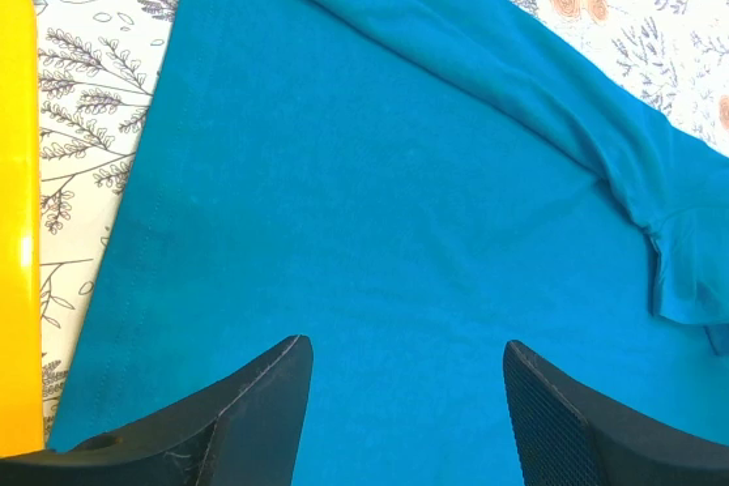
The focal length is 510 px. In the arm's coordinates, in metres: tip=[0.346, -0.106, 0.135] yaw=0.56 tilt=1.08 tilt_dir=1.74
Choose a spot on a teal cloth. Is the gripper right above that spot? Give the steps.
Teal cloth: pixel (387, 171)
Going straight down, the gripper lands at: (261, 338)
Error right in the image: about 0.068 m
Error up in the image: about 0.092 m
Image right, in the arm's axes = (cos(yaw), sin(yaw)) = (cos(0.56), sin(0.56)) = (0.847, 0.531)
Image up, in the arm's axes = (-sin(yaw), cos(yaw)) = (-0.531, 0.847)
Move = error right * image right + error up * image up = 0.068 * (0.847, 0.531) + 0.092 * (-0.531, 0.847) = (0.009, 0.114) m
Target = tip + move = (0.346, -0.106) + (0.009, 0.114) = (0.355, 0.008) m
Length of the move = sqrt(0.009^2 + 0.114^2) = 0.114 m
Lined up (within 0.02 m)? 0.114 >= 0.02, so no
